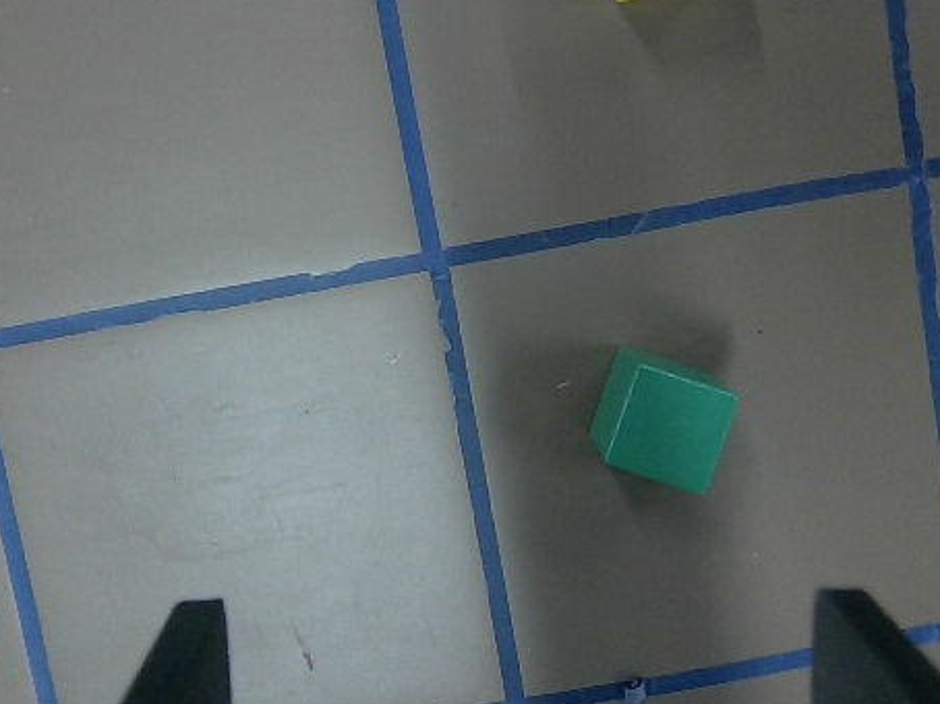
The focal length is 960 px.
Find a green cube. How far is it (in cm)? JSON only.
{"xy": [661, 427], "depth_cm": 43.5}
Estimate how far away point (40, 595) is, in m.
0.49
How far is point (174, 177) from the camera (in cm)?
47.4
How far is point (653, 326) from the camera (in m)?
0.48
